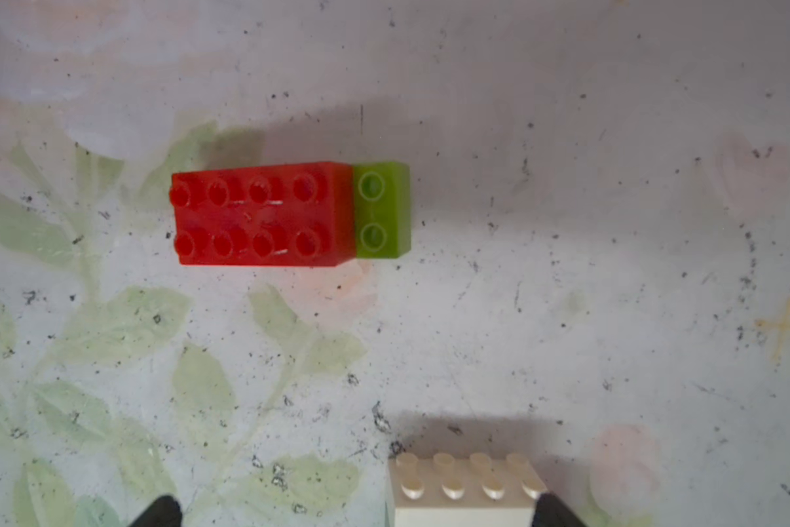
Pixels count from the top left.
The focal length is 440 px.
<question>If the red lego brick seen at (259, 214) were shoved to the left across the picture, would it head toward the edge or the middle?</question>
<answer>the edge</answer>
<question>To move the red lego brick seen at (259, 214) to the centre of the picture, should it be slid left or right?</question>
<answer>right</answer>
